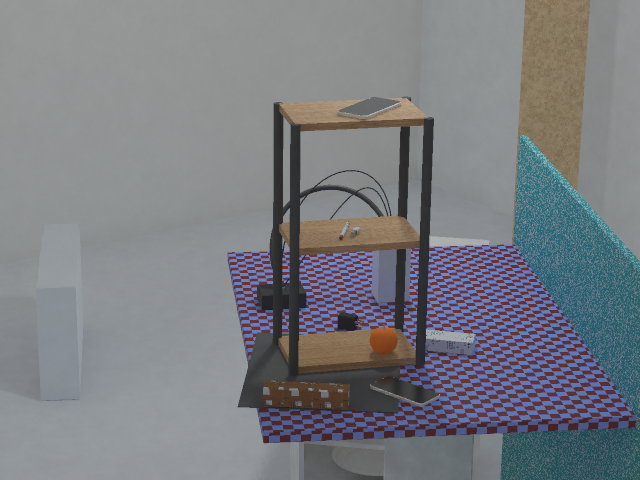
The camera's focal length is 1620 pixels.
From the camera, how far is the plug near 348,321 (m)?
3.84 meters
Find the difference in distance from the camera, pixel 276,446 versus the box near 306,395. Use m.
1.64 meters
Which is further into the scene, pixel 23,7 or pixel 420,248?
pixel 23,7
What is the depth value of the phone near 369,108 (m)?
3.52 meters
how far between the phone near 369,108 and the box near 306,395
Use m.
0.64 meters
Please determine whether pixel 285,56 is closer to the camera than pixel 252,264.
no
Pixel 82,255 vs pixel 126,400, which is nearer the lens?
pixel 126,400
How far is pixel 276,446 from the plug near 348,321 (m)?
1.32 meters
